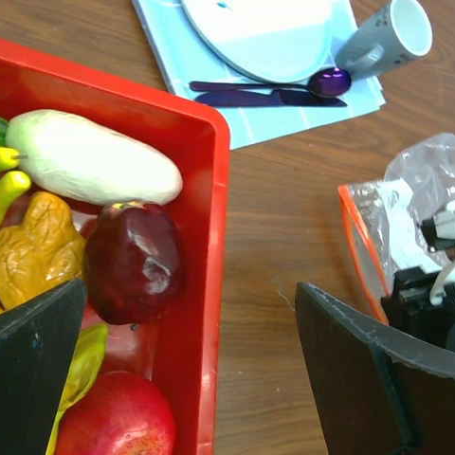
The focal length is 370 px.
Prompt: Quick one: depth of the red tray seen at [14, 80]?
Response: 23 centimeters

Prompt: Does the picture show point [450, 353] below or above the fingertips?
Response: below

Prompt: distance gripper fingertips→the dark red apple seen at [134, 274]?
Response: 9 centimeters

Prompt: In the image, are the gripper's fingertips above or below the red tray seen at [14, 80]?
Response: below

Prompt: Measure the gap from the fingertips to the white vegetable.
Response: 14 centimeters

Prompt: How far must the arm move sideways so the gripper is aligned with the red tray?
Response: 11 centimeters to the left

